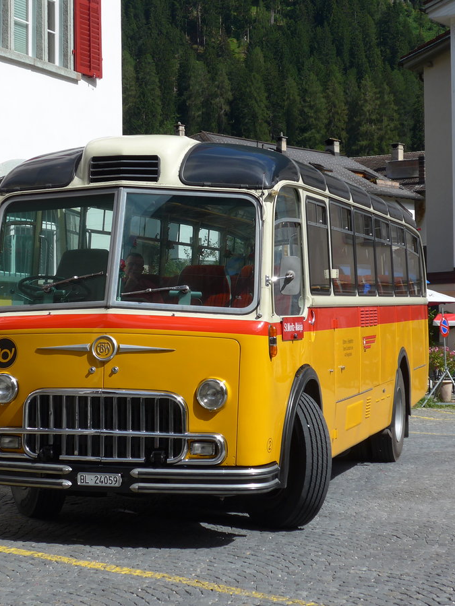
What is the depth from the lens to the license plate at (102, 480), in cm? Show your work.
Edges: (77, 479), (121, 480)
Actual size across the view ≈ 29.8 cm
Size in pixels = √((121 - 77)² + (480 - 479)²) = 44 px
Focal length ≈ 1540 px
Distance = focal length × actual size / size in pixels = 1540 × 29.8 / 44 = 1043.0 cm
